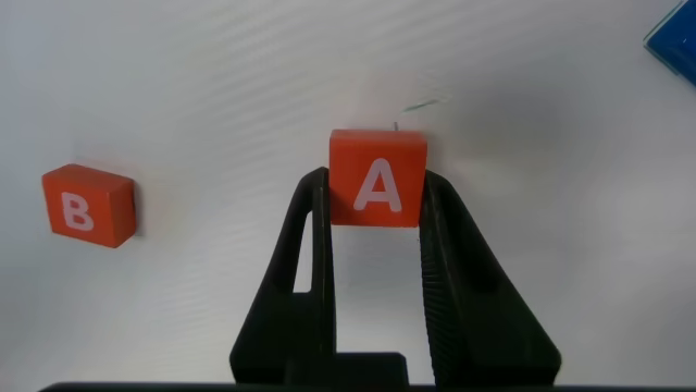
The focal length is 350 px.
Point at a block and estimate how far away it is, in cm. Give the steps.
Position in the image: (90, 205)
Endpoints: (80, 238), (97, 169)
Size in pixels = sqrt((97 - 80)^2 + (238 - 169)^2) = 71 px
Real size ≈ 3.1 cm
Distance = focal length * real size / size in pixels = 350 * 3.1 / 71 = 15.3 cm
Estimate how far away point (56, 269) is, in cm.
18.4
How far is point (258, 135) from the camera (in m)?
0.140
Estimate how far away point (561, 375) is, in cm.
17.1
